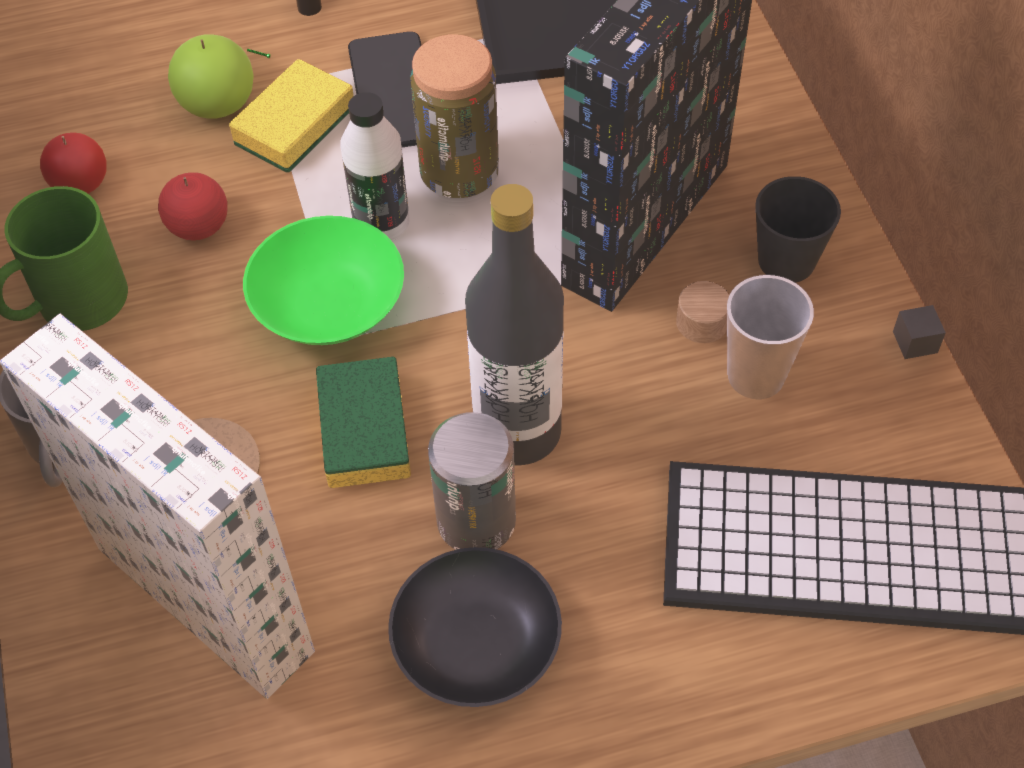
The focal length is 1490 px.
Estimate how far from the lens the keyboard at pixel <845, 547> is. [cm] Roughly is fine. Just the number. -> 121
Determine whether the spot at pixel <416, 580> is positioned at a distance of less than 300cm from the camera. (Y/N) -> Y
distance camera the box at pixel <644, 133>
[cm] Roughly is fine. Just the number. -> 121
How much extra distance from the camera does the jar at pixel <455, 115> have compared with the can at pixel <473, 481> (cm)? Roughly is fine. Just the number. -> 21
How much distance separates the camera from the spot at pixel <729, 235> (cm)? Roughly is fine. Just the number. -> 141
